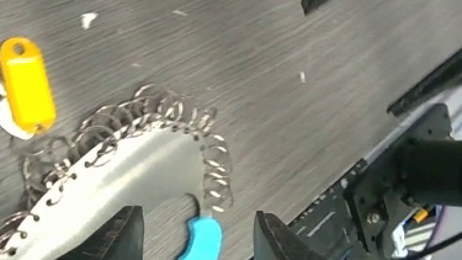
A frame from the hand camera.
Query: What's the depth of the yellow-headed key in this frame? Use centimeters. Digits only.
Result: 23.8
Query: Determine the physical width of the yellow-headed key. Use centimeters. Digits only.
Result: 2.1
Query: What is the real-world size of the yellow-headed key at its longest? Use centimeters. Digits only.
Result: 4.9
